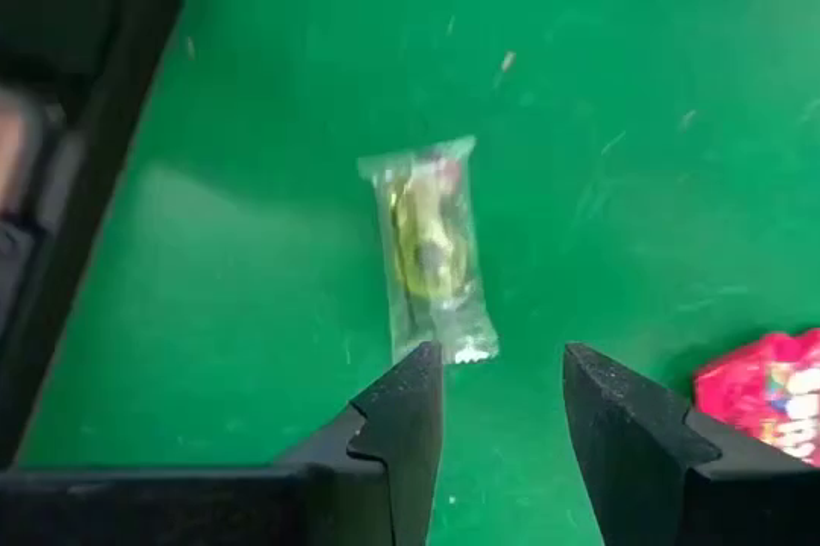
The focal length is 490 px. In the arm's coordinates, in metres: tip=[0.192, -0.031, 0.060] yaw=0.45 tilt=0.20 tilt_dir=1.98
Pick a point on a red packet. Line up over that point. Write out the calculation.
Red packet: pixel (797, 389)
Going straight down, the gripper lands at: (486, 301)
Gap right in the picture ≈ 0.107 m
Gap up in the picture ≈ -0.029 m
Picture right, in the arm's axes = (cos(yaw), sin(yaw)) = (cos(0.45), sin(0.45)) = (0.900, 0.435)
Picture up, in the arm's axes = (-sin(yaw), cos(yaw)) = (-0.435, 0.900)
Move = gap right × picture right + gap up × picture up = 0.107 × (0.900, 0.435) + (-0.029) × (-0.435, 0.900) = (0.109, 0.020) m
Target = tip + move = (0.192, -0.031) + (0.109, 0.020) = (0.301, -0.011) m
Length of the move = √(0.109² + 0.020²) = 0.111 m
Lined up before the move (within 0.02 m)? 0.111 ≥ 0.02, so no
